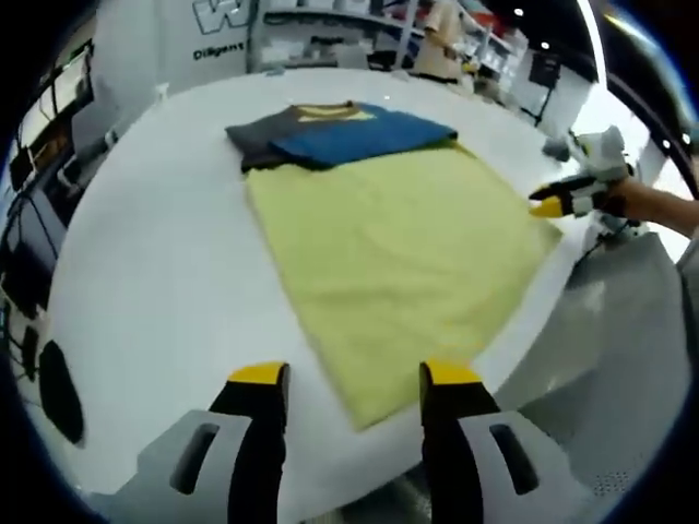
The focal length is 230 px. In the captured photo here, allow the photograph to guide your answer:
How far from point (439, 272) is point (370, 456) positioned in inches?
5.69

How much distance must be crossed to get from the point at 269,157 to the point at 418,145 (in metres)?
0.22

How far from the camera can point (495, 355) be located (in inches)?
5.71

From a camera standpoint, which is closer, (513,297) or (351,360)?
(351,360)

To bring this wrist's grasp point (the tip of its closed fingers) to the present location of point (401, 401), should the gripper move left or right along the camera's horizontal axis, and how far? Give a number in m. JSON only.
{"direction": "right", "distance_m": 0.031}

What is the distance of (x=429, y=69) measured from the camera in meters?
1.12

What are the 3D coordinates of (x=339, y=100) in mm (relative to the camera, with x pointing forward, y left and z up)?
(429, 35, 360)

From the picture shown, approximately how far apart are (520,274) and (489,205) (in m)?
0.10

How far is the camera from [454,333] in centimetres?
15.2

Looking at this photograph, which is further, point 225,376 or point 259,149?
point 259,149

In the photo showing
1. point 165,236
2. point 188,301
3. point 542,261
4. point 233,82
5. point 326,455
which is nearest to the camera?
point 326,455

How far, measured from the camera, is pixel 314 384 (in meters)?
0.12

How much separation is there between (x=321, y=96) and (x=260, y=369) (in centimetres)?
55.9

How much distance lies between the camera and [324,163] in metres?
0.24

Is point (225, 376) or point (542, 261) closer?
point (225, 376)

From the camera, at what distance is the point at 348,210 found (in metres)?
0.21

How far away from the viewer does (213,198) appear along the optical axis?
198 mm

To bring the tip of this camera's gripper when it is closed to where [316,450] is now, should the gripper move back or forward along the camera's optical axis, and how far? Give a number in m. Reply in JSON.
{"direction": "back", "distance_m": 0.026}

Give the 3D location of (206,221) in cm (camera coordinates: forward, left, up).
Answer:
(18.0, 13.4, 3.8)

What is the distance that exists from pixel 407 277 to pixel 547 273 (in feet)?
0.63

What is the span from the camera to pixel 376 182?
0.24 m

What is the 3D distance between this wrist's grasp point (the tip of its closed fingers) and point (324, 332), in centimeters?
2.4

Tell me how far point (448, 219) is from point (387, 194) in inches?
2.66

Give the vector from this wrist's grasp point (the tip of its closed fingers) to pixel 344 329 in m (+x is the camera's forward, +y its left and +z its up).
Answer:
(0.019, 0.004, 0.008)

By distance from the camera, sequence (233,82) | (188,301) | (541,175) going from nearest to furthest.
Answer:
(188,301) → (541,175) → (233,82)

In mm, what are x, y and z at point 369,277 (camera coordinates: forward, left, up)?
(168, -11, -11)

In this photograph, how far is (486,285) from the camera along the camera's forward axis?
0.18 metres
